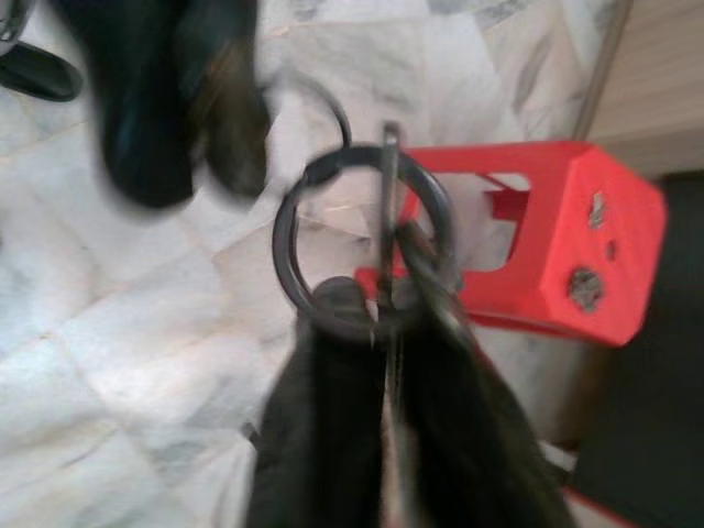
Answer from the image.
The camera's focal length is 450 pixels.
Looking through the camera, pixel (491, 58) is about 1106 mm away.
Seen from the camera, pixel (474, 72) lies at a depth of 1084 mm.
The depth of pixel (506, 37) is 1127 mm.
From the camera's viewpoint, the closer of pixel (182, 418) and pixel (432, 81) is pixel (182, 418).
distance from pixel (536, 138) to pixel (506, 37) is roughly 268 mm
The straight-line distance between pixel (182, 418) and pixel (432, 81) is 886 mm.
